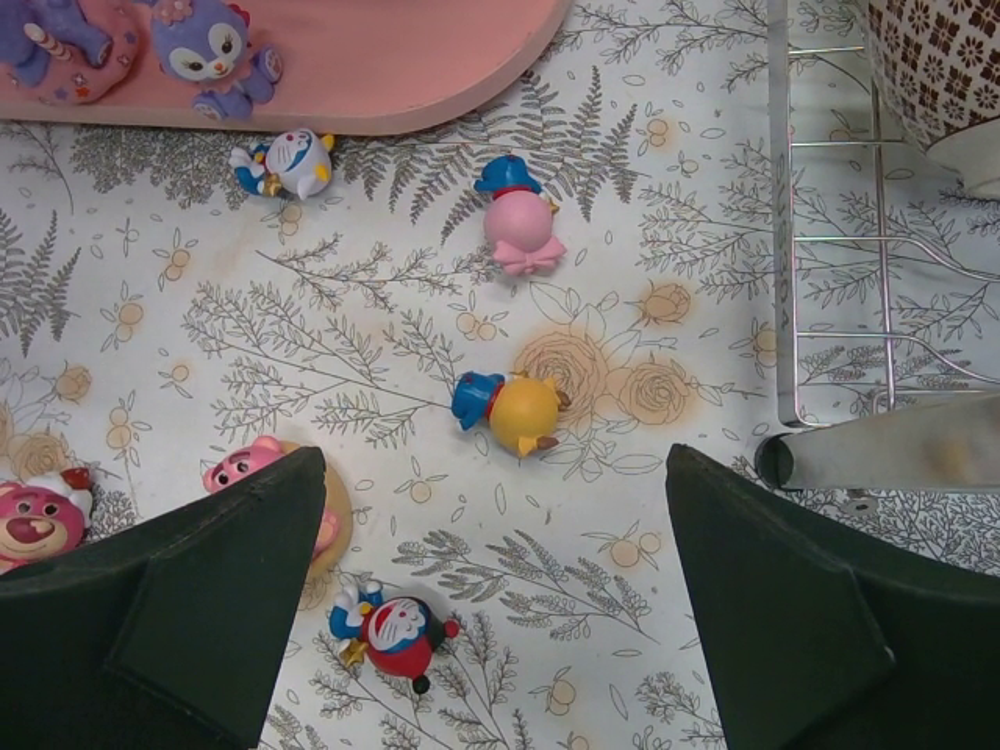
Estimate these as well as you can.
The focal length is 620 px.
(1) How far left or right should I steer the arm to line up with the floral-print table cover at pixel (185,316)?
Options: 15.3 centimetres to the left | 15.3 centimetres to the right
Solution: 15.3 centimetres to the left
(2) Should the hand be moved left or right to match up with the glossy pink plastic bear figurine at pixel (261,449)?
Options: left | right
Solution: left
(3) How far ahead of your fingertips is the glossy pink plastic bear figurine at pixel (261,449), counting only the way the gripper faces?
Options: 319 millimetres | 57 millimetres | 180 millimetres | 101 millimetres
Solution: 57 millimetres
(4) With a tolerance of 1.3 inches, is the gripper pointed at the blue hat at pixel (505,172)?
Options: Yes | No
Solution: Yes
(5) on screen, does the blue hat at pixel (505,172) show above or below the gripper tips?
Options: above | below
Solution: above
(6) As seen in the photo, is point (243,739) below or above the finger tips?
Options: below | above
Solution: below
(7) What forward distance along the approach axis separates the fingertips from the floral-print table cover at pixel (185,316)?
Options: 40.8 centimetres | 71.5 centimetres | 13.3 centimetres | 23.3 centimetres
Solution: 13.3 centimetres
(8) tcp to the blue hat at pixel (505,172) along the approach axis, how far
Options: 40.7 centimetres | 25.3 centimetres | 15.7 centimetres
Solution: 15.7 centimetres
